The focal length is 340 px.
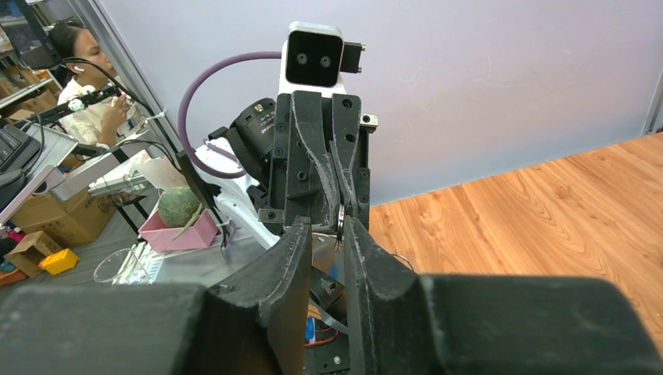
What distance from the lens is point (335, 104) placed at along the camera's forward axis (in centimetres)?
23.3

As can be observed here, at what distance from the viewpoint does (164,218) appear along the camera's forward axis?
2.690 feet

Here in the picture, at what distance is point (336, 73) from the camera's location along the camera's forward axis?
0.260 metres

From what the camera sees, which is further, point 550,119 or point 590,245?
point 550,119

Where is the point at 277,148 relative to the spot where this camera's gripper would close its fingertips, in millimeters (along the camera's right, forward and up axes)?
(-30, 90, 44)

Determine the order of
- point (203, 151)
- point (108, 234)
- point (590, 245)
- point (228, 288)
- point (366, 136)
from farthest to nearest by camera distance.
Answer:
point (108, 234) > point (590, 245) > point (203, 151) > point (366, 136) > point (228, 288)

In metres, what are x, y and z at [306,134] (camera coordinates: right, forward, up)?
(-0.014, 0.215, 0.032)

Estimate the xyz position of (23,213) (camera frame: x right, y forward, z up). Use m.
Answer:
(-2.201, 2.403, -0.204)

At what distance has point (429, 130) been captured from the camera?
2.390 ft

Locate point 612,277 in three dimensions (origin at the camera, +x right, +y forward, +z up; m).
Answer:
(0.431, 0.503, -0.140)

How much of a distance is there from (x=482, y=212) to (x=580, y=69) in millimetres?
350

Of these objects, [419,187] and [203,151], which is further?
[419,187]

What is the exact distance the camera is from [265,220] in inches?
9.40

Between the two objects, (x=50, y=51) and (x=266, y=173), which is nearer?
(x=266, y=173)

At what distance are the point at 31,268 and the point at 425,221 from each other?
2976 millimetres

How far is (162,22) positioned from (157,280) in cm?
55.6

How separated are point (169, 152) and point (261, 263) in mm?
678

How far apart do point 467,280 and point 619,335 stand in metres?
0.014

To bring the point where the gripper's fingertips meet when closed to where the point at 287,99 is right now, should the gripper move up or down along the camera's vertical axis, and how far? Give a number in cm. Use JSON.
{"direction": "up", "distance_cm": 8.1}

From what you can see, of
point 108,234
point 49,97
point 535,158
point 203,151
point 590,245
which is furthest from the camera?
point 49,97

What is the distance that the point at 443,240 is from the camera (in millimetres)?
645

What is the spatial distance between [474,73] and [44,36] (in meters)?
0.774

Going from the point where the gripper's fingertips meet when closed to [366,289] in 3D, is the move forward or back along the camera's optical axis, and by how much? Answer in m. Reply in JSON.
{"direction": "back", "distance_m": 0.077}

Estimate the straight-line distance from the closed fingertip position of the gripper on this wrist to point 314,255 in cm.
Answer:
34.0

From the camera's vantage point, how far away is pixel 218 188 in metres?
0.559

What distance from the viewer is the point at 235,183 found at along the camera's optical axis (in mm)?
462

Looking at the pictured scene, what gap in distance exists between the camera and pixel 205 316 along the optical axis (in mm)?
37
